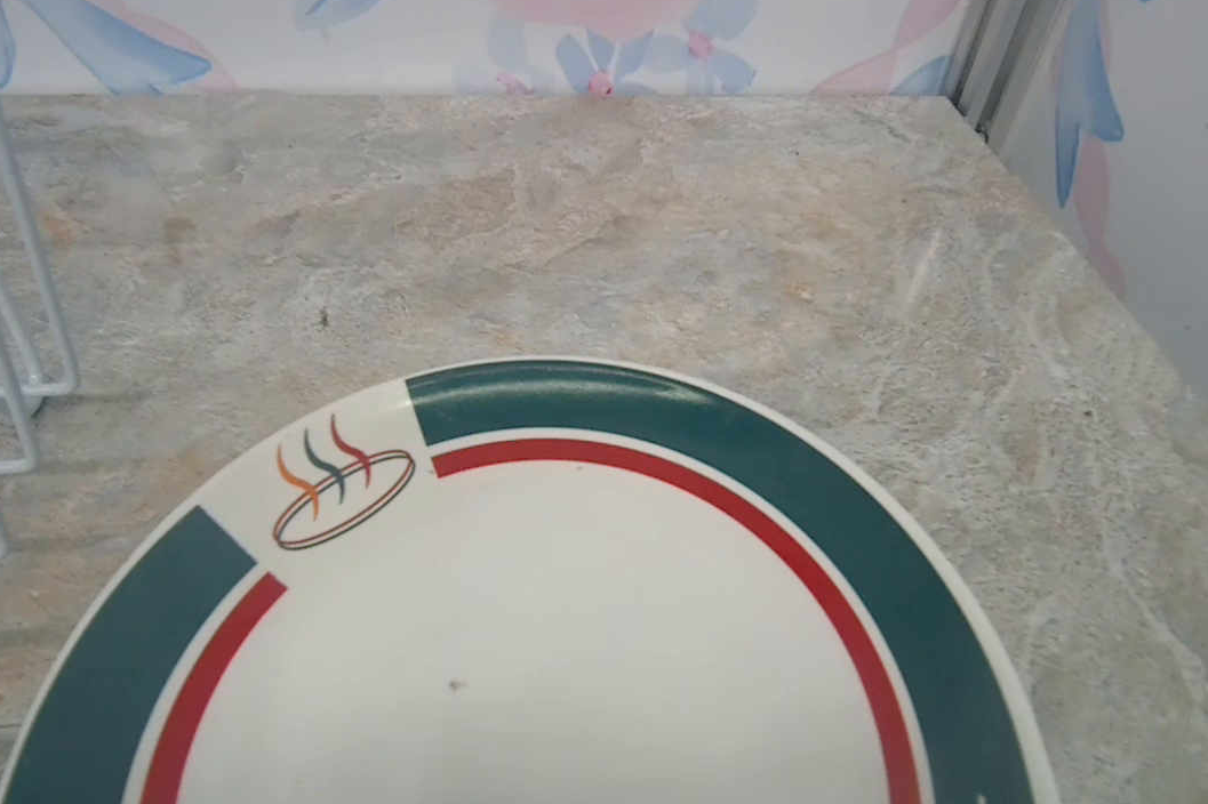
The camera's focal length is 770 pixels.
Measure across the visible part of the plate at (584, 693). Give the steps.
Physical size ≈ 18.1 cm
Edge pixels: (17, 746), (1041, 746)
Apparent size = 1041 - 17 = 1024 px
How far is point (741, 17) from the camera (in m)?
0.42
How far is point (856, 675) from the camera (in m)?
0.16
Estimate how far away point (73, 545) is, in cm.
20.5
